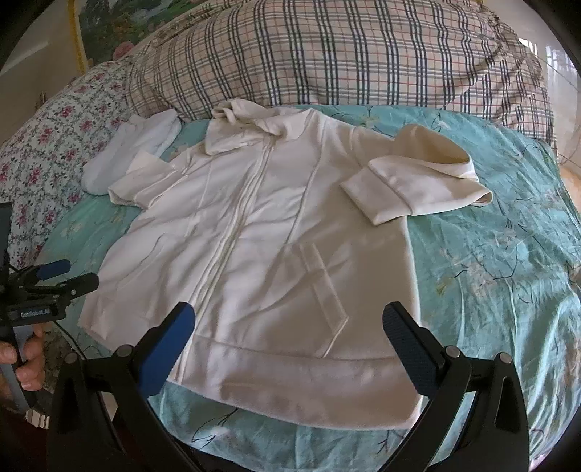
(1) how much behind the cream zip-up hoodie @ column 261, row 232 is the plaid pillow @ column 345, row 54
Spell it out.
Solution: Eleven centimetres
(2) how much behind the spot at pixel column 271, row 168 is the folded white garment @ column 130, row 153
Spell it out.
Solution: Twelve centimetres
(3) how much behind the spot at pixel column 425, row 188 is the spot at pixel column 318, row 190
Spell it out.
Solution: Eight centimetres
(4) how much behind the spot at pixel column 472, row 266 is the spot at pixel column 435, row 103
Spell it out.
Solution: Twenty-two centimetres
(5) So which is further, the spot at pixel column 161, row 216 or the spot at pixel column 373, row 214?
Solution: The spot at pixel column 161, row 216
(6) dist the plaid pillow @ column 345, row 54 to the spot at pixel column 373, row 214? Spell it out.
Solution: Forty-five centimetres
